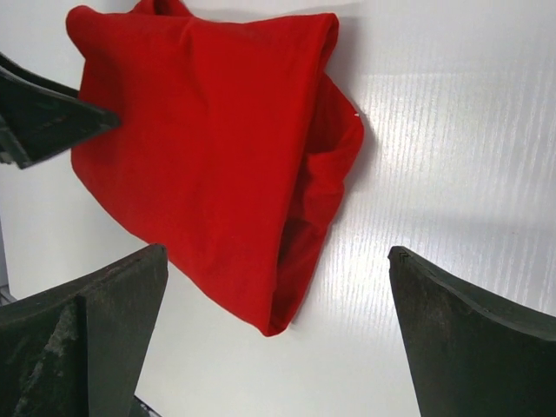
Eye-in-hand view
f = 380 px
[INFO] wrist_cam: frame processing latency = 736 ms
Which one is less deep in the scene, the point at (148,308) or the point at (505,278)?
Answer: Between the point at (148,308) and the point at (505,278), the lens is nearest to the point at (148,308).
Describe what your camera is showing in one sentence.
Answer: A folded piece of red fabric lies on a pale surface, with my two dark gripper fingers at the bottom corners and another black gripper-like part reaching in from the left.
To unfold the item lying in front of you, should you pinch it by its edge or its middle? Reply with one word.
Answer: Edge
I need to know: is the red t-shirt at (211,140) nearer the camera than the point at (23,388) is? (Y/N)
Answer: N
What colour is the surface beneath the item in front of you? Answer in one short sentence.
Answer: The surface is white or very light grey.
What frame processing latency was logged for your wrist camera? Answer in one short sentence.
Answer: The logged frame processing latency was 736 ms.
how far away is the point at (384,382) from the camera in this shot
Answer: Along the camera's viewing axis, the point at (384,382) is 24.9 centimeters out.
